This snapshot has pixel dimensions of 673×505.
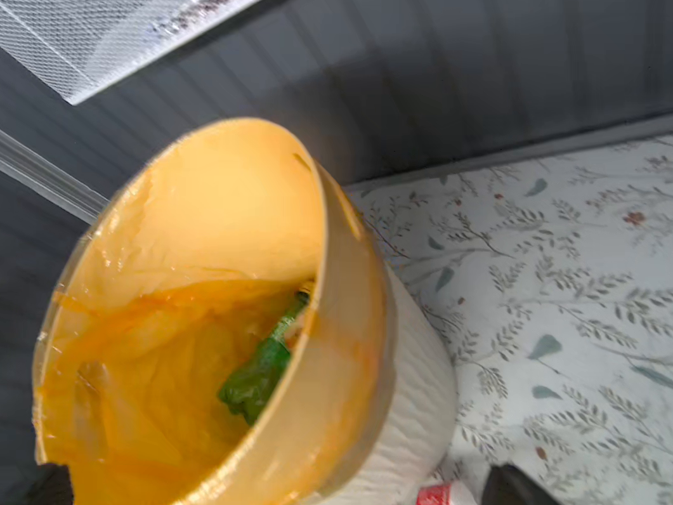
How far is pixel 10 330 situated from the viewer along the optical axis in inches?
27.03

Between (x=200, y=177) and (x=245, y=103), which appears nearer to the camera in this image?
(x=200, y=177)

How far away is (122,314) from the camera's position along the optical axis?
1.225 feet

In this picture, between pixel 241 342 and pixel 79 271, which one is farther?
pixel 241 342

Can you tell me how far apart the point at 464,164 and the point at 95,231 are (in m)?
0.436

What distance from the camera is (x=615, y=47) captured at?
43.1 centimetres

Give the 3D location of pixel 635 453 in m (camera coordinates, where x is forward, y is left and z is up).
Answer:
(0.374, -0.229, -0.147)

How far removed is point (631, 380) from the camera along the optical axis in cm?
39.6

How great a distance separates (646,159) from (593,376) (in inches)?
8.28

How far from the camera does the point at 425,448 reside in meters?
0.377

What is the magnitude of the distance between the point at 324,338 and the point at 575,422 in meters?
0.297

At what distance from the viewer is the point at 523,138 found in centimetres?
54.9

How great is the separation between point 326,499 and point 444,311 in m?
0.261

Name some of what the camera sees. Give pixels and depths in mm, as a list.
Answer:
- green plastic bottle [262,372]: 450 mm

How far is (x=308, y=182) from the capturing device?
1.104ft

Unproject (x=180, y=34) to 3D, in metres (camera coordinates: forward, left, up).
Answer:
(0.298, 0.116, 0.150)

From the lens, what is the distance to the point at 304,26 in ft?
1.437
